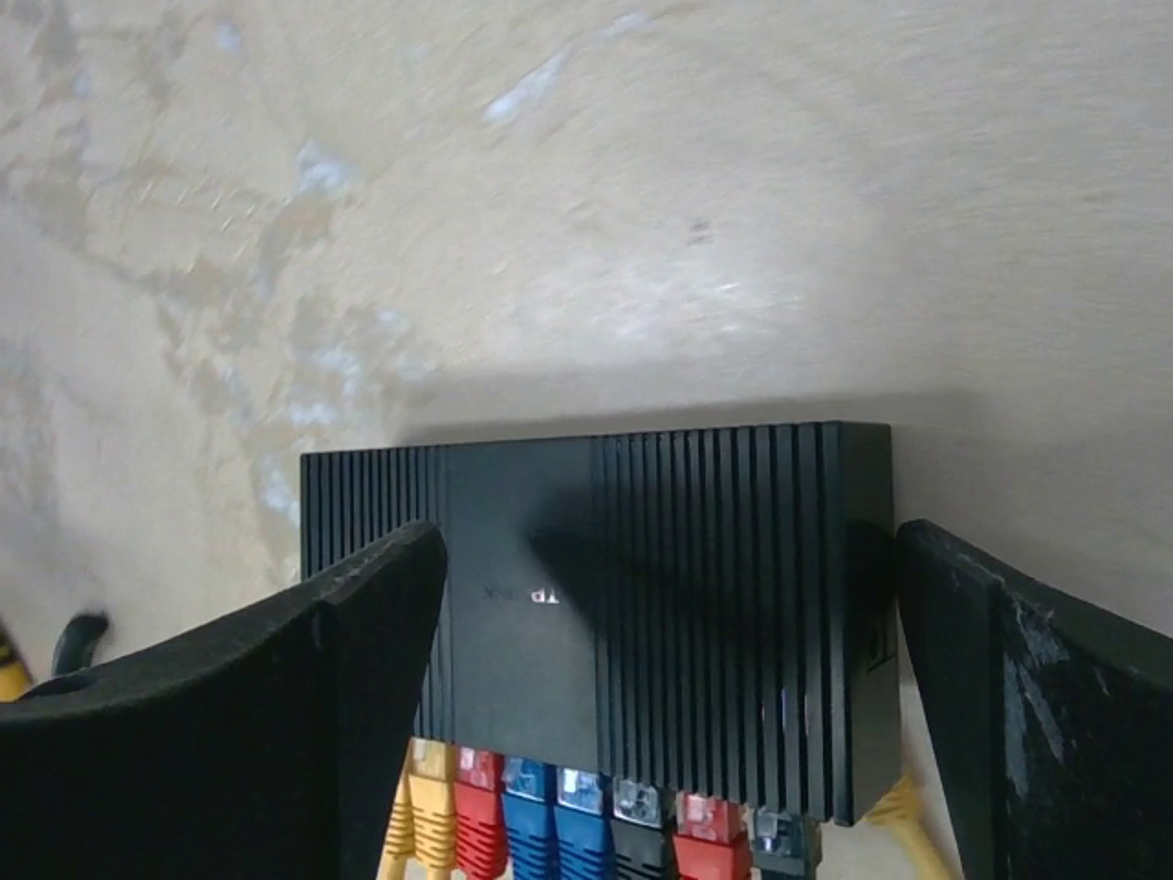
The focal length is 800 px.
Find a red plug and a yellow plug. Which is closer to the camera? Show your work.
Red plug: pixel (712, 835), depth: about 14.9 cm
Yellow plug: pixel (431, 756), depth: about 18.1 cm
Comparison: 14.9 < 18.1
Closer to the camera: red plug
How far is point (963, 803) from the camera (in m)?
0.116
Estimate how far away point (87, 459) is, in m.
0.303
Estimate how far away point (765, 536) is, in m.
0.134
